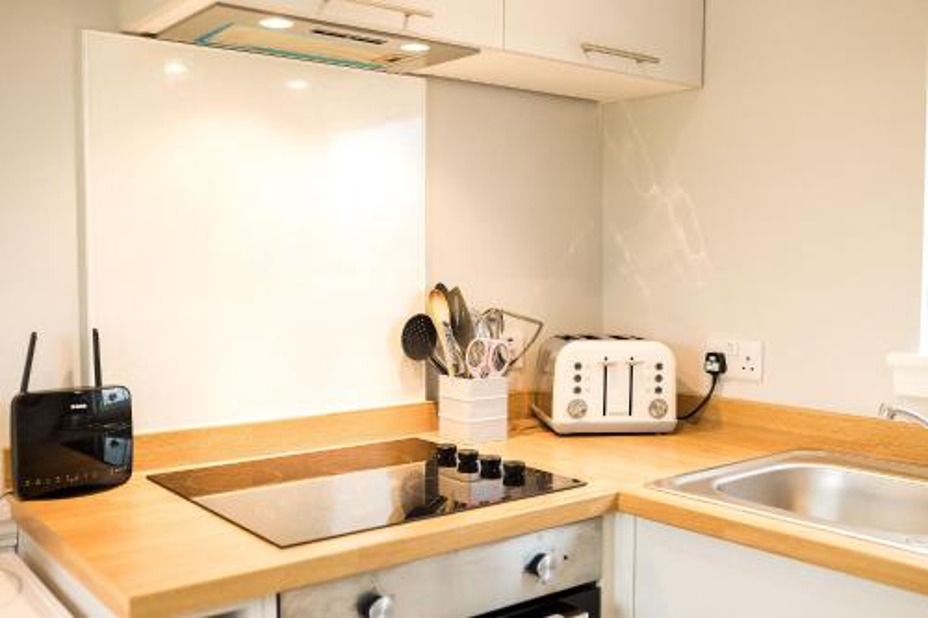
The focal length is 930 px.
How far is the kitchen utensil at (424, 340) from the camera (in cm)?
208.2
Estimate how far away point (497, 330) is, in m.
2.129
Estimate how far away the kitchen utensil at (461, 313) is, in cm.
209.6
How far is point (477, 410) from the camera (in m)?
2.016
